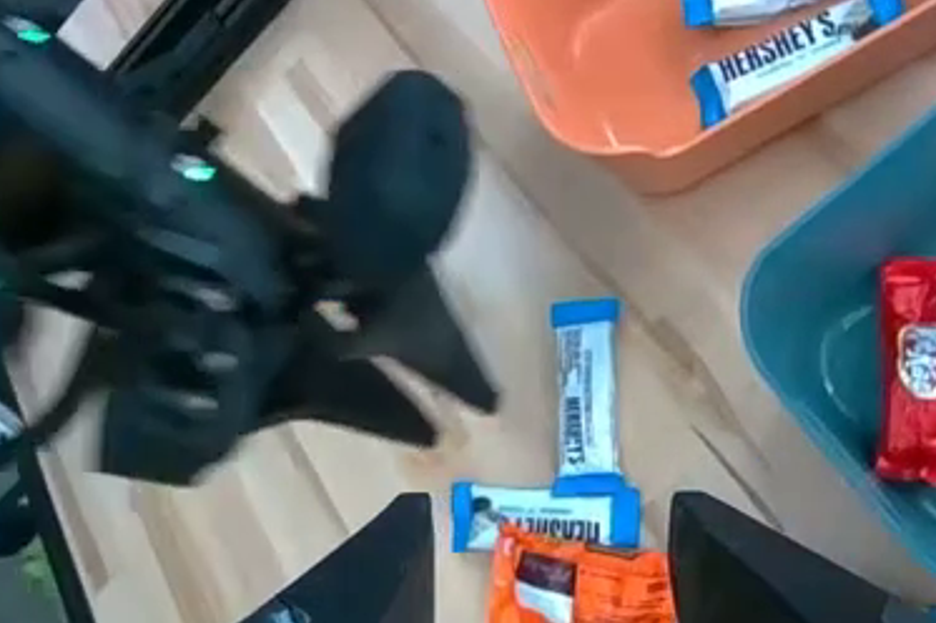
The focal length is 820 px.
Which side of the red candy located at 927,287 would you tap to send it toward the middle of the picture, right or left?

right

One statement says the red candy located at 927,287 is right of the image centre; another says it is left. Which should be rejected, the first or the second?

the second

